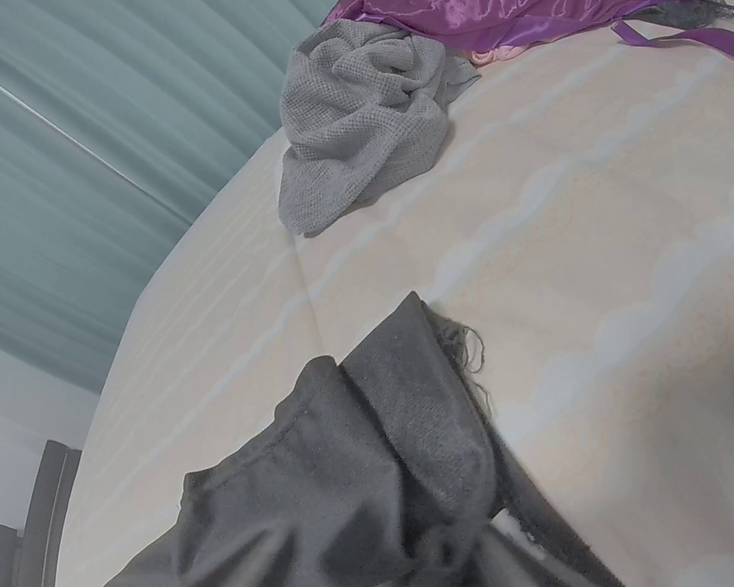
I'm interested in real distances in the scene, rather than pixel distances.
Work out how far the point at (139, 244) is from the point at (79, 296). about 22.0 inches
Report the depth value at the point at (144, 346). about 22.1 inches
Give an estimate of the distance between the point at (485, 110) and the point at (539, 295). about 7.2 inches
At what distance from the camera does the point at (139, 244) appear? about 55.7 inches
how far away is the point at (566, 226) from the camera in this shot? about 4.9 inches
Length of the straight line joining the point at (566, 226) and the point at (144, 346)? about 27.8 inches
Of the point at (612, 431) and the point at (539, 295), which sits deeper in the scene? the point at (539, 295)
